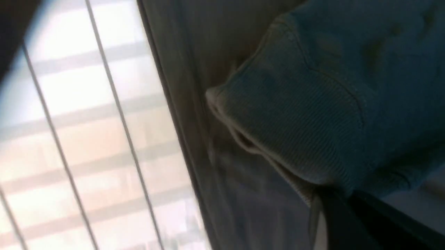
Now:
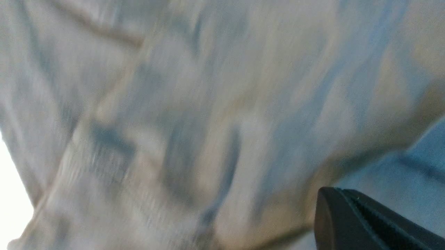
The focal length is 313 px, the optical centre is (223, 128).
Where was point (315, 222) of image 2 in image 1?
on the gripper
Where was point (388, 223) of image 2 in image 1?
on the gripper
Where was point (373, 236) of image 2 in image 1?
on the gripper
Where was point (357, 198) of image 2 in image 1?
on the gripper
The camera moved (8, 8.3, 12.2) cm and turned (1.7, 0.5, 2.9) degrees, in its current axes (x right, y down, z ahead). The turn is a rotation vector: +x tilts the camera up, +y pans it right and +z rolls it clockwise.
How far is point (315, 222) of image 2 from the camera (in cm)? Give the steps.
Same point in image 1: it moves with the camera, so can't triangulate
Estimated depth ≈ 11.5 cm
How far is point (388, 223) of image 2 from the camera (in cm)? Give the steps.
Same point in image 1: it moves with the camera, so can't triangulate
Estimated depth ≈ 9.2 cm
